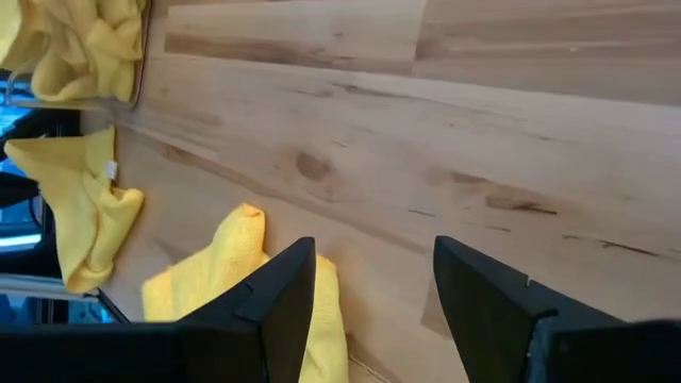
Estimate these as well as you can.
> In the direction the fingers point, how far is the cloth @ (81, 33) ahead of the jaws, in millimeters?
261 mm.
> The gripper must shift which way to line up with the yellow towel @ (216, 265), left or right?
Left.
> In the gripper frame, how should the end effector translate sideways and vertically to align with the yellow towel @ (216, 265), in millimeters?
Left by 101 mm, then down by 76 mm.
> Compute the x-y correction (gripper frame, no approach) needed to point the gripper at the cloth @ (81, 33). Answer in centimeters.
Left by 26.4 cm, then up by 8.3 cm.
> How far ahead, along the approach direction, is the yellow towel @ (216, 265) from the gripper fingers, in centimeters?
11.0 cm.
